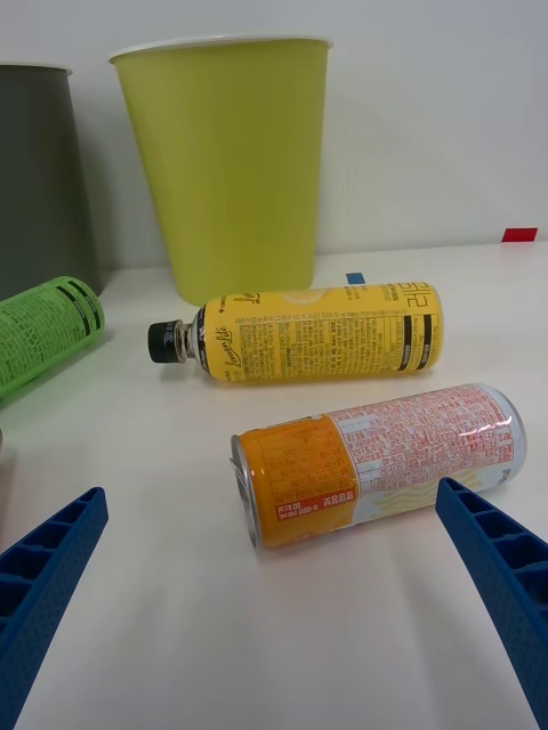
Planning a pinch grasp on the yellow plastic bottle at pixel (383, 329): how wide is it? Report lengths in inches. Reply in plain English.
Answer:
About 2.4 in, judging by the image.
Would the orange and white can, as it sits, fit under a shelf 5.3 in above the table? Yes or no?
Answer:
yes
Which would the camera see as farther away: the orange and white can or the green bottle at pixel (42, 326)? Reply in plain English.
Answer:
The green bottle is deeper.
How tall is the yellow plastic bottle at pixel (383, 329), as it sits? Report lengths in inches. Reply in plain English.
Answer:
I'd say 2.5 in.
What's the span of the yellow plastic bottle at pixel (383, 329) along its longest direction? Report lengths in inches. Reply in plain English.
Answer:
I make the yellow plastic bottle at pixel (383, 329) about 8.1 in.
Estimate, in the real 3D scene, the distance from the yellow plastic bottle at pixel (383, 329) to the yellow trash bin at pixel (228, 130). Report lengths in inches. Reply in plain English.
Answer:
The distance is about 8.5 in.
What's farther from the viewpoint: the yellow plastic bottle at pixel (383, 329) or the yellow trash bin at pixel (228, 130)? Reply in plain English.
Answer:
The yellow trash bin is farther.
